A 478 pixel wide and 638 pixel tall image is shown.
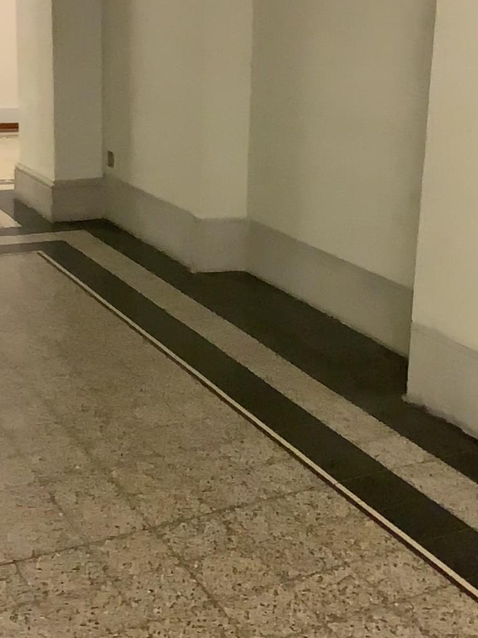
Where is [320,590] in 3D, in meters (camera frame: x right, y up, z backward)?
(0.21, -0.70, -2.77)

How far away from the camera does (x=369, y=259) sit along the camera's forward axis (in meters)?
4.63

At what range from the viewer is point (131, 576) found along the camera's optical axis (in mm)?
2808

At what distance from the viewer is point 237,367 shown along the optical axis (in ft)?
13.9

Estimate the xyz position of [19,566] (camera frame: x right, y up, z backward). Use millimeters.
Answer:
(-583, -650, -2822)

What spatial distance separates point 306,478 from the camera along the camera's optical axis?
337 centimetres

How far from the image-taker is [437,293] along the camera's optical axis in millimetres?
3916

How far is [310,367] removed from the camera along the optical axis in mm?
4261

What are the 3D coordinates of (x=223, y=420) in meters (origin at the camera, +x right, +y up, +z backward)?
(-0.06, -0.36, -3.76)

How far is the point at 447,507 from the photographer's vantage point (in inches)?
126

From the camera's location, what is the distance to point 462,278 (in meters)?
3.76

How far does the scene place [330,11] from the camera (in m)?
4.65
